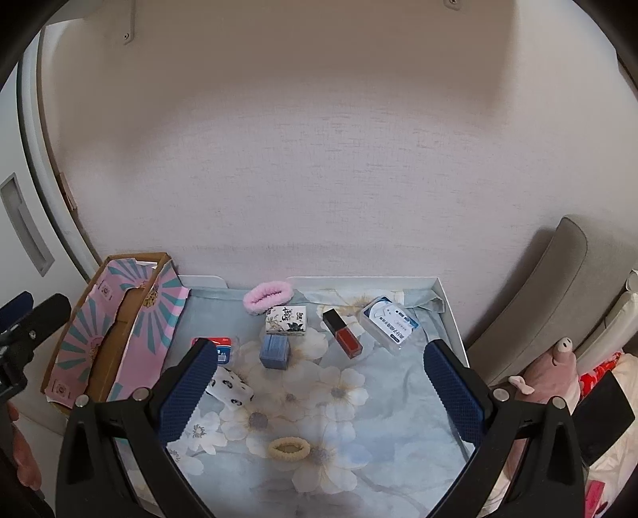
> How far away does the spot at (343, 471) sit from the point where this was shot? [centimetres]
Depth: 21.7 cm.
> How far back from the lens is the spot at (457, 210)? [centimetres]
31.4 cm.
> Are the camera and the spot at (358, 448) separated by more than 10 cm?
Yes
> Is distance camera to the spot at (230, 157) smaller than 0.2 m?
No
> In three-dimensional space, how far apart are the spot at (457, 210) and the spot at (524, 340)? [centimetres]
That's roughly 29.2 cm.
